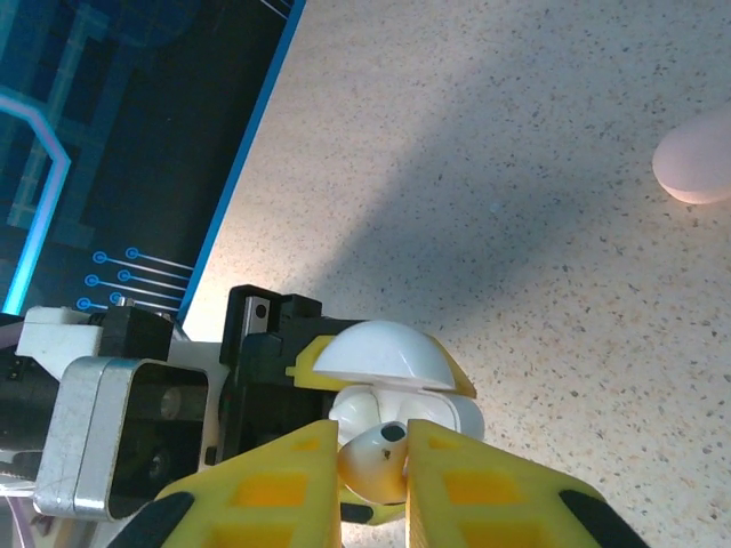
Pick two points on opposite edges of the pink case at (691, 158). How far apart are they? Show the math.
Physical size ≈ 4.1 cm
Edges: (691, 119), (691, 203)
Size in the image = 203 - 119 = 84 px
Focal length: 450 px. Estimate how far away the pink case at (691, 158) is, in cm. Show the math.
Depth = focal length · physical size / size in the image = 450 · 4.1 / 84 = 22.0 cm
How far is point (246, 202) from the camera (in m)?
0.628
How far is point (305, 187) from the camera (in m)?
0.519
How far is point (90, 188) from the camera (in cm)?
61.8
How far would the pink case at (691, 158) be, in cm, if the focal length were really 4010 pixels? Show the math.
Depth = focal length · physical size / size in the image = 4010 · 4.1 / 84 = 195.7 cm
